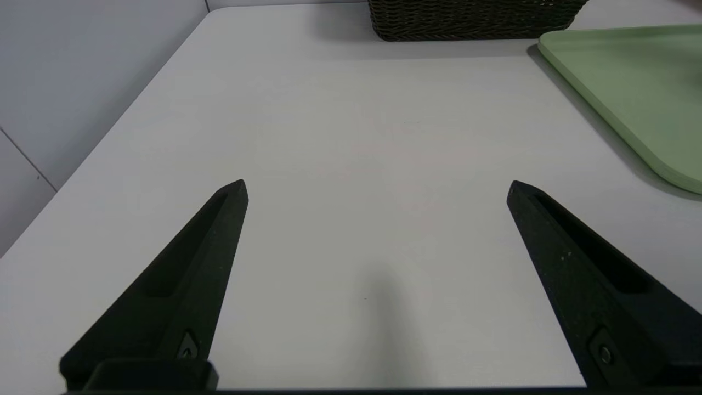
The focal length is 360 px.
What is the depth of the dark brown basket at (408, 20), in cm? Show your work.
True span ≈ 23.5 cm
Opposite edges: (372, 20), (572, 20)
Span in pixels = 572 - 372 = 200 px
Depth = focal length × true span / span in pixels = 360 × 23.5 / 200 = 42.3 cm
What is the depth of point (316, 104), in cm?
33.9
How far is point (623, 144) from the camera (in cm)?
27.8
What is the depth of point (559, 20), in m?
0.411
